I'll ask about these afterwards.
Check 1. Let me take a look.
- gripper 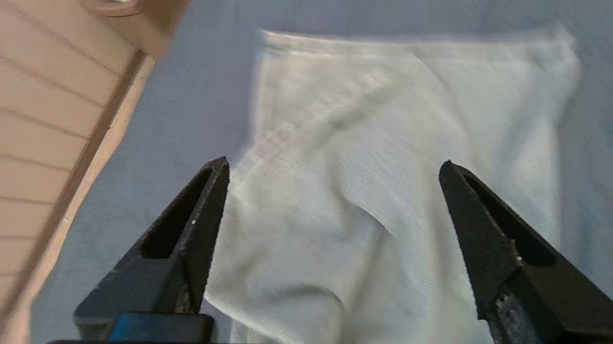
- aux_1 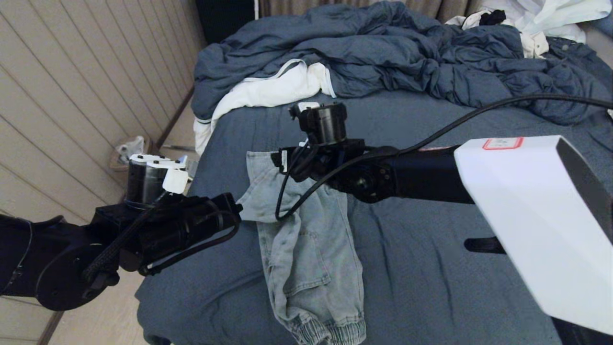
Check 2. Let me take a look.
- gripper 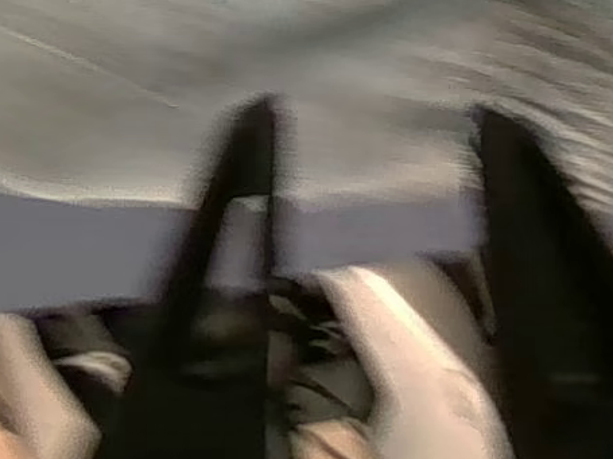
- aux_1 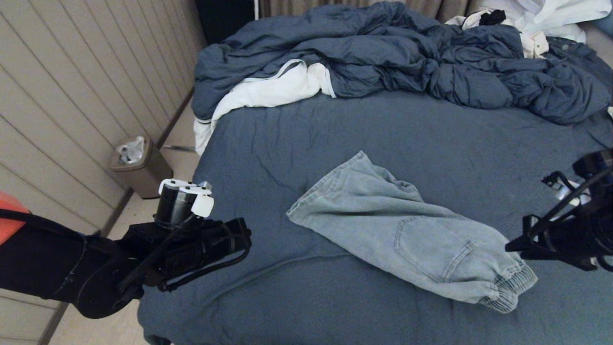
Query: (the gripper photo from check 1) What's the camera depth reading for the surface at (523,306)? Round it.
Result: 7 centimeters
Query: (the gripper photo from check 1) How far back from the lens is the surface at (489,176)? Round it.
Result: 25 centimeters
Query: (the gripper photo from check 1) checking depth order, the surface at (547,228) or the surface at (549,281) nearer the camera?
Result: the surface at (549,281)
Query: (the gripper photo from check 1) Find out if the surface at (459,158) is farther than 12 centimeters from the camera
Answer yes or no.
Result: yes
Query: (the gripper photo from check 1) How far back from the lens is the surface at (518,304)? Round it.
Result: 7 centimeters
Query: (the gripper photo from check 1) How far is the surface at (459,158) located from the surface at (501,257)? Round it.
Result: 20 centimeters
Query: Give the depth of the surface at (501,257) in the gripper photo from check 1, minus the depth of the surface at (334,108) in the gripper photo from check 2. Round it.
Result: -17 centimeters
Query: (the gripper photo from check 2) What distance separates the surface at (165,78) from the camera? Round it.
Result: 25 centimeters
